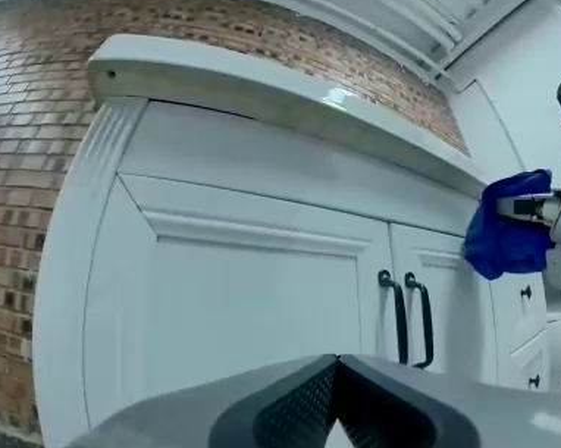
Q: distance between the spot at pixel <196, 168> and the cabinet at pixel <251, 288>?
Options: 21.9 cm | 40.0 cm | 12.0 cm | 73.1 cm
12.0 cm
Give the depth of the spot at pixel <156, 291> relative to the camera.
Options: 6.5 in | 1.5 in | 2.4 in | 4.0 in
6.5 in
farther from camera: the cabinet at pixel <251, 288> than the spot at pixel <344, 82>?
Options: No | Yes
No
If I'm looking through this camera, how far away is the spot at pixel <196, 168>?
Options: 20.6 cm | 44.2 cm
20.6 cm
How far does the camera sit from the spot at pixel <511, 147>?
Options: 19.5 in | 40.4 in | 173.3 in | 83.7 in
40.4 in
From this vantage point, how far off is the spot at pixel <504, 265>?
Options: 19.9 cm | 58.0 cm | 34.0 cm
19.9 cm
